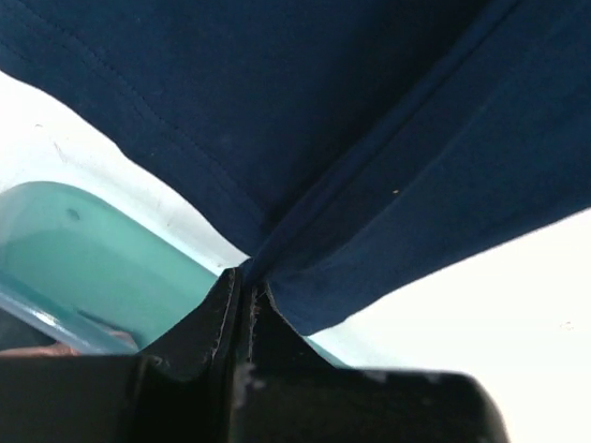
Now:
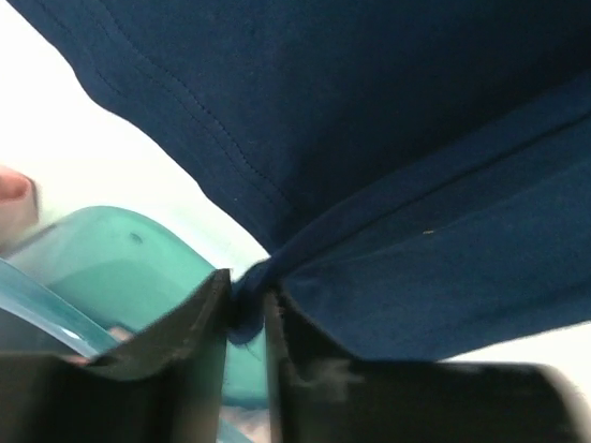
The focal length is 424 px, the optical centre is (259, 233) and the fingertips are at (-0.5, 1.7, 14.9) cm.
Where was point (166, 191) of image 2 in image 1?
[89, 156]
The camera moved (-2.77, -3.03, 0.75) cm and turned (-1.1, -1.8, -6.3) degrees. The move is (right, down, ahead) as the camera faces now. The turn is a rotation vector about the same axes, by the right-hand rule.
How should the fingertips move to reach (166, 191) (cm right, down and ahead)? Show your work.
Match in image 1: (89, 156)
Lens distortion: small
Without the rotation = (89, 156) rotated by (1.1, 1.8, 6.3) degrees = (113, 131)
Disparity in y = 131 - 191 = -60 px
Pixels from centre = 131 - 233 = -102 px
Depth = (focal length * move down - pixels from centre * move ahead) / disparity = (424 * (-3.03) - (-102) * 0.75) / (-60) = (-1284.72 - (-76.5)) / (-60) = -1208.22 / (-60) = 20.1 cm
Right of the camera = (x - centre x) * depth / focal length = (166 - 259) * 20.1 / 424 = -4.4 cm
Down from the camera = (y - centre y) * depth / focal length = (191 - 233) * 20.1 / 424 = -2.0 cm
From the fingertips = (right, down, depth) - fingertips = (-4.4, -2.0, 20.1) - (-0.5, 1.7, 14.9) = (-3.9, -3.7, 5.2) cm
Would closing now pinch that exact spot? no
